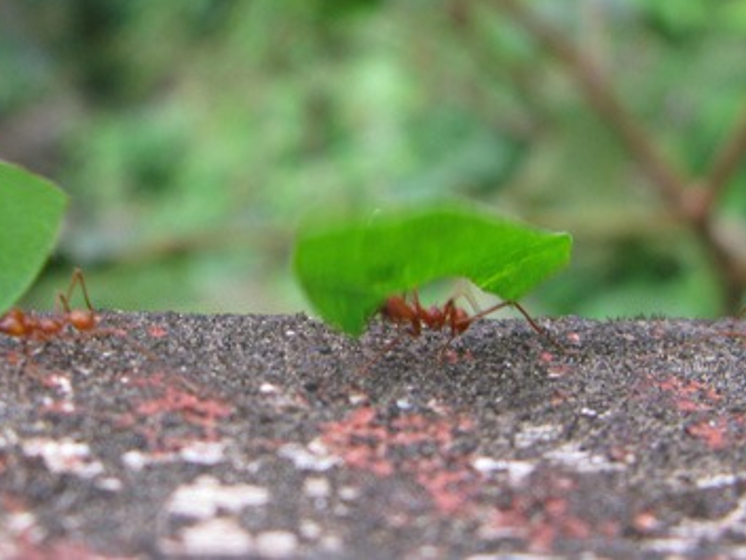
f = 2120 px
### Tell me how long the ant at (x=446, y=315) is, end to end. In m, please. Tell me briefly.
Probably 0.014 metres.

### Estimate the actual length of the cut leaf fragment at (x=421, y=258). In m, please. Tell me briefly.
Looks like 0.018 metres.

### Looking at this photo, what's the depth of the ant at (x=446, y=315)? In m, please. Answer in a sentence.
It's 0.158 metres away.

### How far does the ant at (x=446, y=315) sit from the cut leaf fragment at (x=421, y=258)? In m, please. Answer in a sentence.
It's about 0.025 metres.

